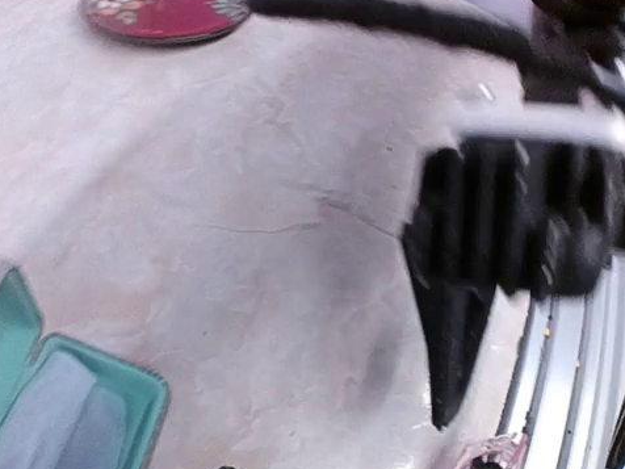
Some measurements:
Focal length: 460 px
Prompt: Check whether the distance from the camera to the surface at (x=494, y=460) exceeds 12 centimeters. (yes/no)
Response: yes

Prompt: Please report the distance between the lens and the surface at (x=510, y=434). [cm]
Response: ~22.1 centimeters

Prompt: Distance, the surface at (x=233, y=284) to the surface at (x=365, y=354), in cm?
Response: ~7.8 centimeters

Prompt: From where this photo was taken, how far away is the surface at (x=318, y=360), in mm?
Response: ~227 millimeters

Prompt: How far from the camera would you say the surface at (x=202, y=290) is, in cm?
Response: ~23.6 centimeters

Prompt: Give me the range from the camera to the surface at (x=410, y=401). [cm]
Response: ~22.4 centimeters

